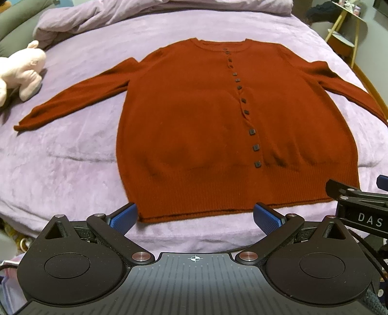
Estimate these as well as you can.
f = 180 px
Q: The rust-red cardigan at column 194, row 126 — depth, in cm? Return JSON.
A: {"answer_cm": 30.9}
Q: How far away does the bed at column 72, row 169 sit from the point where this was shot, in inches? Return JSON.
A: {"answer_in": 11.7}
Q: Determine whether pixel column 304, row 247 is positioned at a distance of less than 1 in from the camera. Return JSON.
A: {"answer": false}
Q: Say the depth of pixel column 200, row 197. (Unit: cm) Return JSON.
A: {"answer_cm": 26.7}
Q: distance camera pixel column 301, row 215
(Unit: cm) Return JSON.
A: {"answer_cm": 25.0}
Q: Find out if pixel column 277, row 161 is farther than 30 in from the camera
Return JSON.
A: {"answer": false}
